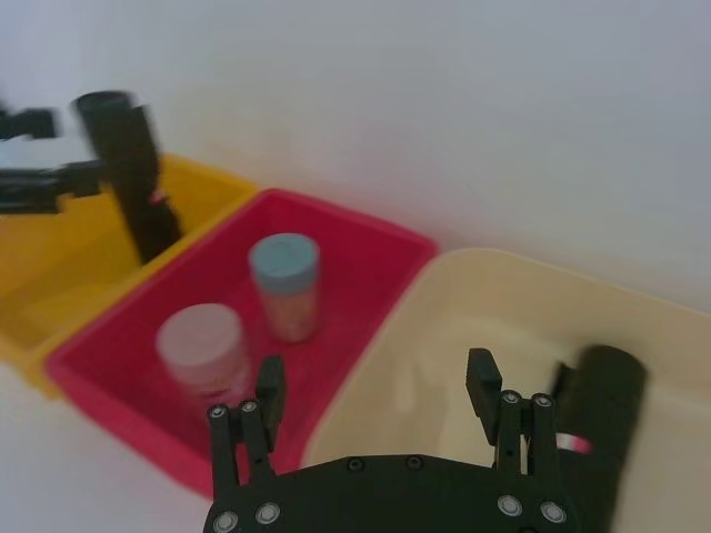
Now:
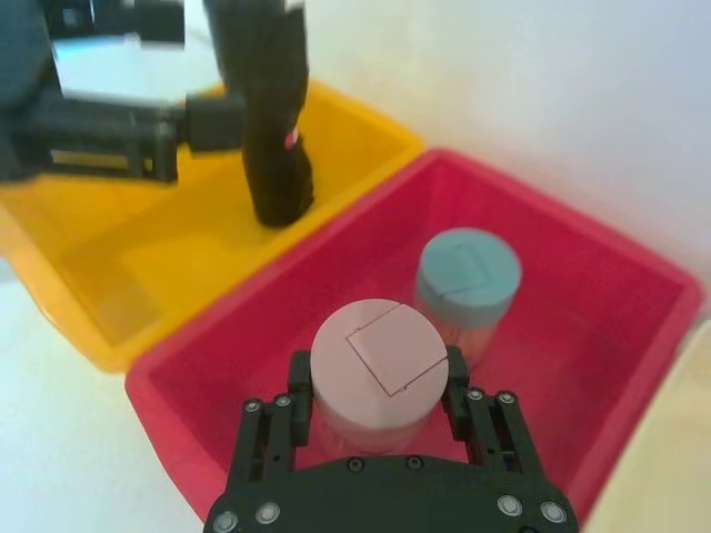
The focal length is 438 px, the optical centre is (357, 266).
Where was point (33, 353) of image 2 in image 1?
out of view
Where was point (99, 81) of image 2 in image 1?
out of view
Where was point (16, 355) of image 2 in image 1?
out of view
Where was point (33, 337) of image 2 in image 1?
out of view
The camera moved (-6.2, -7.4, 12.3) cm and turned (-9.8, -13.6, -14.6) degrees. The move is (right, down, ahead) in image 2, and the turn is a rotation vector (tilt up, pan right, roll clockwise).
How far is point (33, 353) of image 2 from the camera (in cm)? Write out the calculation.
In image 1: out of view, so can't triangulate
Depth ≈ 28.3 cm
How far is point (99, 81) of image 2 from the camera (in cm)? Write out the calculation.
In image 1: out of view, so can't triangulate
Depth ≈ 47.1 cm
